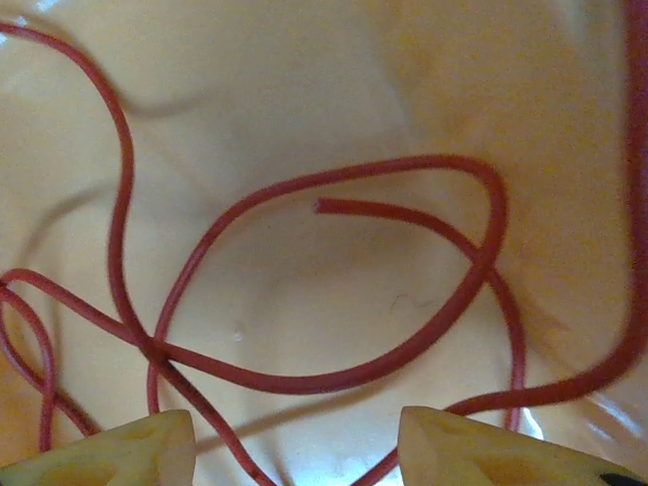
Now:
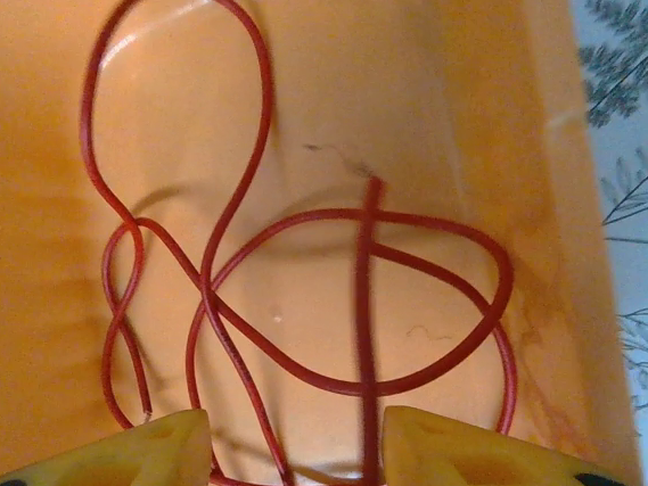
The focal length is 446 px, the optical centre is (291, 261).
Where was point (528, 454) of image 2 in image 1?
on the gripper
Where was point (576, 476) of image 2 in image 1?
on the gripper
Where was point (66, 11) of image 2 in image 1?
out of view
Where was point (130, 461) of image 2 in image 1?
on the gripper
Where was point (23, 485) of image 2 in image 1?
on the gripper
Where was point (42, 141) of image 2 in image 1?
out of view
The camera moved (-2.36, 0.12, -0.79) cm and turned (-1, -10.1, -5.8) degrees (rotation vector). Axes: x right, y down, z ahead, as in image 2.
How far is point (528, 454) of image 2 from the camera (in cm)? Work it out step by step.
In image 1: it moves with the camera, so can't triangulate
Depth ~ 6.9 cm
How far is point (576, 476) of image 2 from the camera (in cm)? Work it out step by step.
In image 1: it moves with the camera, so can't triangulate
Depth ~ 6.3 cm
